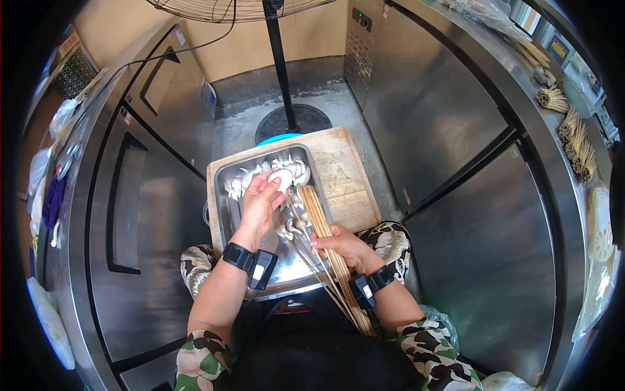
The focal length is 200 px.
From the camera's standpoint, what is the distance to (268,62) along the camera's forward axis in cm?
90.2

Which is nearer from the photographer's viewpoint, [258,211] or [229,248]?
[229,248]

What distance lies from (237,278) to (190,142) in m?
0.62

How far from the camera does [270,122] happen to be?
1.05 metres

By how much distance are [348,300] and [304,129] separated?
0.90m

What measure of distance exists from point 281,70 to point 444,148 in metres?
0.62

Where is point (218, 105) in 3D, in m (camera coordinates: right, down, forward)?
(-0.641, -0.598, 1.039)

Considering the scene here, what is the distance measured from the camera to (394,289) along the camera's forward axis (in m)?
0.34

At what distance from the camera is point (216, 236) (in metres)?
0.53

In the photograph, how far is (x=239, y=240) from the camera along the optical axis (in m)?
0.32

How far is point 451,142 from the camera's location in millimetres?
403

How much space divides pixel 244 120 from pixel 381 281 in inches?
45.44

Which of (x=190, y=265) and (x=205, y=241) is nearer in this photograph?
(x=190, y=265)

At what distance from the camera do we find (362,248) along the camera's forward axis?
0.37 meters

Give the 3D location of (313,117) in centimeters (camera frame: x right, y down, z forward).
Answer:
(-3.9, -47.0, 107.0)

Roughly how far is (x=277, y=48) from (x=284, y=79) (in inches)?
6.18

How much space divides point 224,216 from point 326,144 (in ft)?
1.23

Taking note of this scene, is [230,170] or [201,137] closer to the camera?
[230,170]

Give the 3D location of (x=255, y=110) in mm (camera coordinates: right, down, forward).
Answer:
(-410, -568, 1132)

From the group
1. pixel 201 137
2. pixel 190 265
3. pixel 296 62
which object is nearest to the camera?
pixel 190 265

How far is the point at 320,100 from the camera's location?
3.819 ft

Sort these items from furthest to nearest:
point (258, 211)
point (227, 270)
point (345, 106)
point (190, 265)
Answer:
point (345, 106), point (190, 265), point (258, 211), point (227, 270)

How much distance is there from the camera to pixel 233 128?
109.1 centimetres
